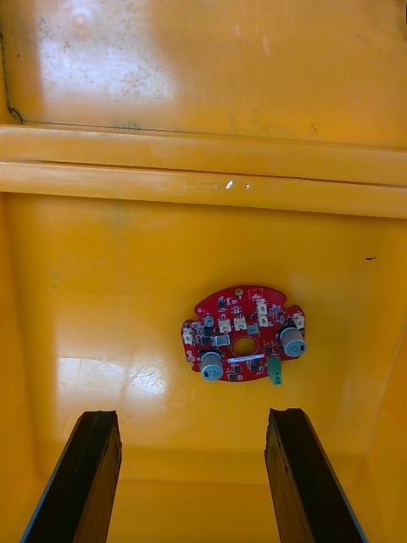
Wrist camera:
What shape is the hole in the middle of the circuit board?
The hole is round.
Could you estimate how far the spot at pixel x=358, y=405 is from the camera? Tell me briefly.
Its depth is about 11.2 inches.
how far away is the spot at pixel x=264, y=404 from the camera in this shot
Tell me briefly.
Close to 11.2 inches.
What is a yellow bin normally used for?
It is normally used for holding or storing items.
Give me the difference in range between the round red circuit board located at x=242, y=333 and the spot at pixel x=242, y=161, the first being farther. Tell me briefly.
The gap is 3.6 inches.
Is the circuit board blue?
No, the circuit board is red.
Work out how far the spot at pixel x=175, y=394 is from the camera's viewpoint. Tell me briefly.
Its depth is about 11.0 inches.
